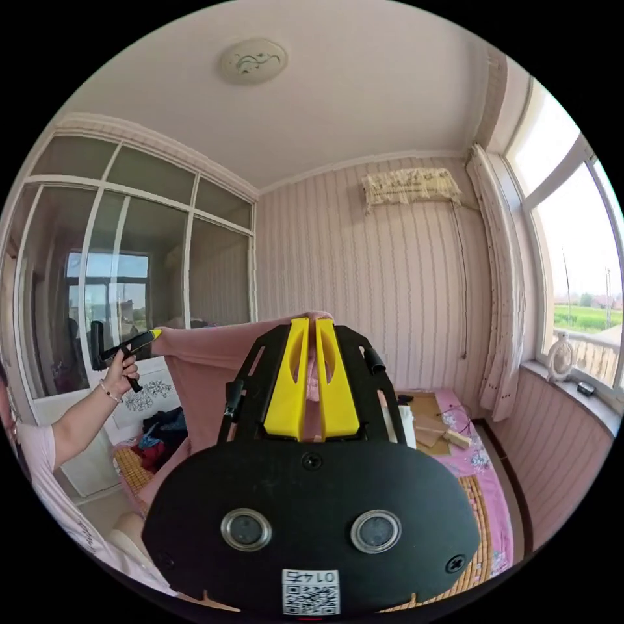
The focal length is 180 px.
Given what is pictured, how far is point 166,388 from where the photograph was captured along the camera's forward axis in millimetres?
1214

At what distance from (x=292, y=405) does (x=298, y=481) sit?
0.03 m

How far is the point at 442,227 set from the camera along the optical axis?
136.1cm

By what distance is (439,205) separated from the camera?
133.5cm

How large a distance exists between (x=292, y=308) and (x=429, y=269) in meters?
1.54

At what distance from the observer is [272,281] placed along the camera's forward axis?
226.7 cm

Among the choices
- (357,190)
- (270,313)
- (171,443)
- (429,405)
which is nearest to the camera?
(171,443)

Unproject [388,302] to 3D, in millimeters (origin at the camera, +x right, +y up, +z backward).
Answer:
(732, 149, -1666)

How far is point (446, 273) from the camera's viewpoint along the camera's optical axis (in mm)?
1400

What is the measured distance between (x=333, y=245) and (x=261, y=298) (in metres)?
1.16

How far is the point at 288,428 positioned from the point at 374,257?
1.86 metres

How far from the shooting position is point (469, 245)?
1260 mm

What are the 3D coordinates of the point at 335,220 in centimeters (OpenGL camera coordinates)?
(25.3, 106.9, -182.7)

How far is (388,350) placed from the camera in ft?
5.52

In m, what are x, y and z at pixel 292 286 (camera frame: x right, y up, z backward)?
(-0.238, 0.376, -2.130)

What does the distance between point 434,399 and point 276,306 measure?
1.99 meters

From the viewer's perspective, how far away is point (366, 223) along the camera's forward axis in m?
1.68

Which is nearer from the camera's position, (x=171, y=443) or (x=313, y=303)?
(x=171, y=443)

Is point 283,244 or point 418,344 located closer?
point 418,344

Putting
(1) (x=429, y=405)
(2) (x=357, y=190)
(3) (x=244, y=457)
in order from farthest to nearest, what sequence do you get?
(2) (x=357, y=190) → (1) (x=429, y=405) → (3) (x=244, y=457)

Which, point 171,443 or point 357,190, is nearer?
point 171,443

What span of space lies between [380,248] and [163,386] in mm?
2392

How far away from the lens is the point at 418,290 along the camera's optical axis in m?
1.53
